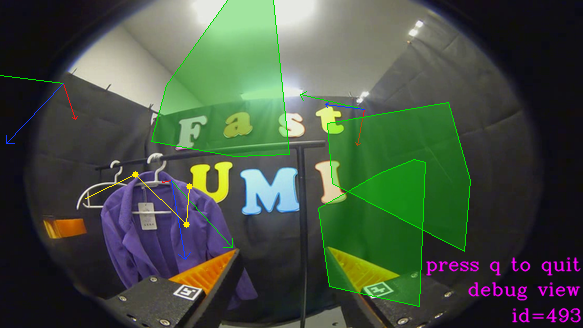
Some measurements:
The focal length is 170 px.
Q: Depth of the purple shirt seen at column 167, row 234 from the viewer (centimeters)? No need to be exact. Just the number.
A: 33
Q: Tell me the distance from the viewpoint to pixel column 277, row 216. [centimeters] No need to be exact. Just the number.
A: 90
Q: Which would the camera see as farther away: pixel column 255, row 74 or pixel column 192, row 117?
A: pixel column 255, row 74
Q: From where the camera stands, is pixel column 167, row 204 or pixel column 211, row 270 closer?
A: pixel column 211, row 270
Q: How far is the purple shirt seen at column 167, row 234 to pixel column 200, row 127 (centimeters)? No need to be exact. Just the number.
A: 105
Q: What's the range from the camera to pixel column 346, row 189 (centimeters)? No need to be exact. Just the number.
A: 97
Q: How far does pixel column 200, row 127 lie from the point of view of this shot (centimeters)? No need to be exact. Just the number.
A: 115
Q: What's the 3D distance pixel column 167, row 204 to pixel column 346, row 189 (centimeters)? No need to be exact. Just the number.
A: 91
